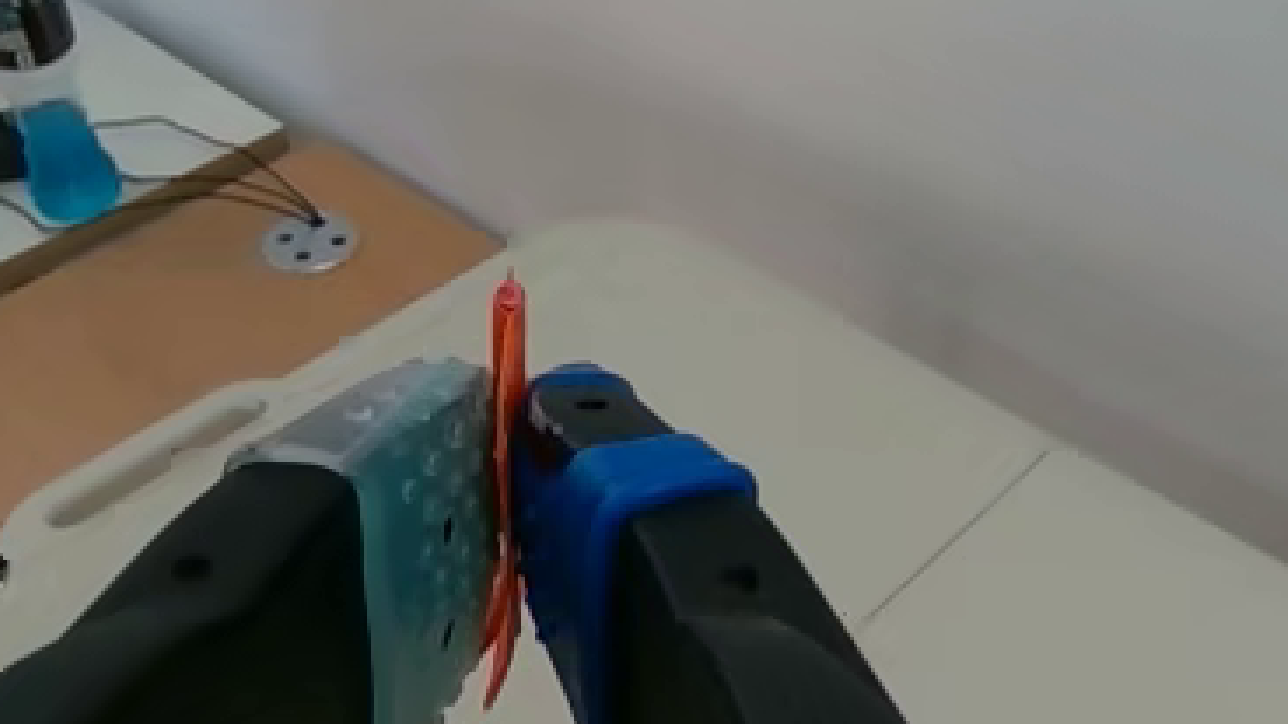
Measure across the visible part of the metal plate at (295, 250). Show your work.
Actual span ~ 7.5 cm
Edge pixels: (263, 253), (360, 237)
Span in the image = sqrt((360 - 263)**2 + (253 - 237)**2) = 98 px
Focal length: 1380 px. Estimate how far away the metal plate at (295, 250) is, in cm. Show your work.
Distance = focal length * actual span / span in the image = 1380 * 7.5 / 98 = 105.6 cm
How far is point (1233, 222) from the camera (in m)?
0.63
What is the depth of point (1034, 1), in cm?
64.9
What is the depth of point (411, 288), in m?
1.03
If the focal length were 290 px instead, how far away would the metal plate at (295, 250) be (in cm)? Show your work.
Distance = focal length * actual span / span in the image = 290 * 7.5 / 98 = 22.2 cm
